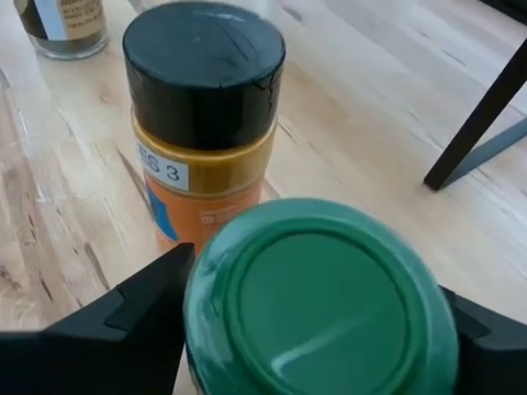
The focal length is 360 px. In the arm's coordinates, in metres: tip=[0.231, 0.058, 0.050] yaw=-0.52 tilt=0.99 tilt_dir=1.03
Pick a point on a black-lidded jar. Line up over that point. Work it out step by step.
Black-lidded jar: at (208, 122)
Going straight down, the gripper lands at: (260, 327)
Offset right in the image: about -0.021 m
Offset up in the image: about 0.020 m
Image right, in the arm's axes = (cos(yaw), sin(yaw)) = (cos(-0.52), sin(-0.52)) = (0.868, -0.497)
Image up, in the arm's axes = (-sin(yaw), cos(yaw)) = (0.497, 0.868)
Move = offset right * image right + offset up * image up = -0.021 * (0.868, -0.497) + 0.020 * (0.497, 0.868) = (-0.008, 0.028) m
New position = tip + move = (0.231, 0.058) + (-0.008, 0.028) = (0.223, 0.086) m
Length of the move = sqrt((-0.008)^2 + 0.028^2) = 0.029 m
Lined up to begin with (within 0.02 m)? 0.029 >= 0.02, so no
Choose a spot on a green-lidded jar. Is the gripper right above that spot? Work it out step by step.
Green-lidded jar: at (318, 296)
Going straight down, the gripper lands at: (260, 327)
Offset right in the image: about 0.002 m
Offset up in the image: about -0.027 m (measured in the arm's xy plane; from this camera angle, the point appears above the landing spot)
Image right, in the arm's axes = (cos(yaw), sin(yaw)) = (cos(-0.52), sin(-0.52)) = (0.868, -0.497)
Image up, in the arm's axes = (-sin(yaw), cos(yaw)) = (0.497, 0.868)
Move = offset right * image right + offset up * image up = 0.002 * (0.868, -0.497) + (-0.027) * (0.497, 0.868) = (-0.012, -0.024) m
New position = tip + move = (0.231, 0.058) + (-0.012, -0.024) = (0.219, 0.034) m
Length of the move = sqrt((-0.012)^2 + (-0.024)^2) = 0.027 m
Lined up (within 0.02 m)? 0.027 >= 0.02, so no
